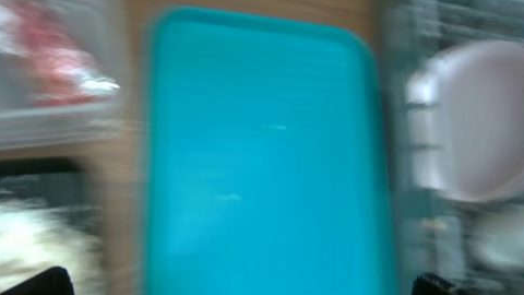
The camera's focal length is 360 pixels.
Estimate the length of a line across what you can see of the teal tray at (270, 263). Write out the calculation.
Real size ≈ 31.7 cm
Opposite edges: (148, 183), (385, 176)
Size in pixels = √((385 - 148)² + (183 - 176)²) = 237 px
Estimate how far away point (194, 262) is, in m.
0.405
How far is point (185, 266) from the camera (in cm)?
40.2
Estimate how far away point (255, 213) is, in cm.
43.6
